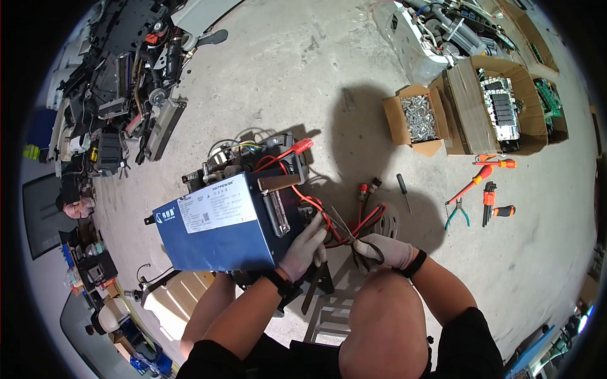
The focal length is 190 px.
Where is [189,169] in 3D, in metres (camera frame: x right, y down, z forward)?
(-0.590, -0.155, 0.763)

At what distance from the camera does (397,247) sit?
0.371 metres

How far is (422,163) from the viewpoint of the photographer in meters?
0.567

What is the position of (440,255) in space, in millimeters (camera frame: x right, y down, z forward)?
(482, 206, 617)

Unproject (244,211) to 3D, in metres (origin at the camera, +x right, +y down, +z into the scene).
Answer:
(-0.119, 0.016, 0.314)

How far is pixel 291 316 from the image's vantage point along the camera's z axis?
80.0cm

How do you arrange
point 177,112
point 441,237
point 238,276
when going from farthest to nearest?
point 177,112, point 441,237, point 238,276

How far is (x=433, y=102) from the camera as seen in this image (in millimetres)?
461

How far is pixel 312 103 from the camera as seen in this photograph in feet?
1.947

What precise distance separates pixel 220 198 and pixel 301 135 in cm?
40.2

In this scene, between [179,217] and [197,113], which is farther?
[197,113]

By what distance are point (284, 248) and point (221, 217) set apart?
140 mm

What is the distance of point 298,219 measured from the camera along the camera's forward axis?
513 mm

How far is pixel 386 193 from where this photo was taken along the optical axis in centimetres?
60.7

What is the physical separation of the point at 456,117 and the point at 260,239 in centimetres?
56.6

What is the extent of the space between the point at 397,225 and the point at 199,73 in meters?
1.066

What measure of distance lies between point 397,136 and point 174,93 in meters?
1.069

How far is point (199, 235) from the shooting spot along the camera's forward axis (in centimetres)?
35.6

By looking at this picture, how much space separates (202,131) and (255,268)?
0.680 meters

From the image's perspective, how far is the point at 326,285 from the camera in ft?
1.924

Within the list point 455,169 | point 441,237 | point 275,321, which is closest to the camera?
point 455,169

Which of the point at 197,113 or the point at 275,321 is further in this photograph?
the point at 275,321

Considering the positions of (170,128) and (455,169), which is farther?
(170,128)
